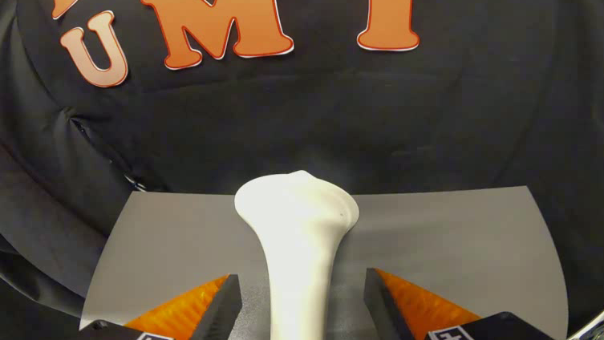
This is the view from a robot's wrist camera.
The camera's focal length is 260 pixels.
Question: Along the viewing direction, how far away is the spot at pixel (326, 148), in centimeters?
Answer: Approx. 89.9 centimeters

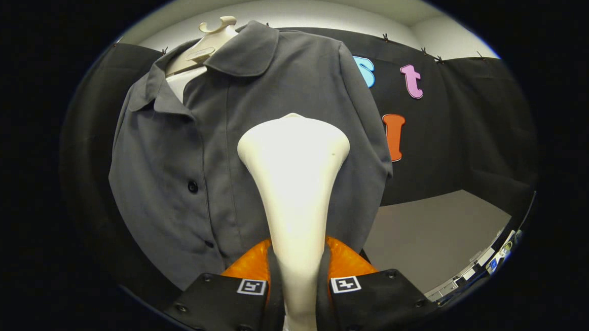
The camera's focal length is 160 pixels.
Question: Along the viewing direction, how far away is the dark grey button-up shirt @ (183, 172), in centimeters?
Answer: Approx. 17.3 centimeters

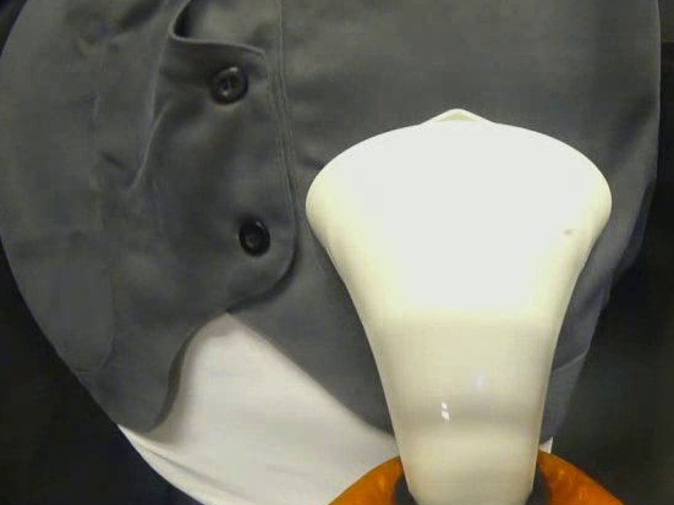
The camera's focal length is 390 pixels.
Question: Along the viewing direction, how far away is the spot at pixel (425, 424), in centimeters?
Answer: Approx. 9.5 centimeters

